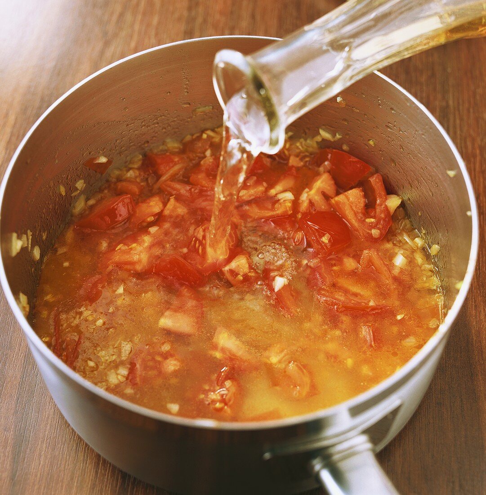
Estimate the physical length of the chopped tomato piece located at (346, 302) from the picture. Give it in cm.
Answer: 3.0 cm
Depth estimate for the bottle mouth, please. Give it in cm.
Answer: 34.2 cm
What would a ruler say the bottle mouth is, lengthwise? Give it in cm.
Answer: 4.3 cm
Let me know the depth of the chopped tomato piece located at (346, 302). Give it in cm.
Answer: 38.8 cm
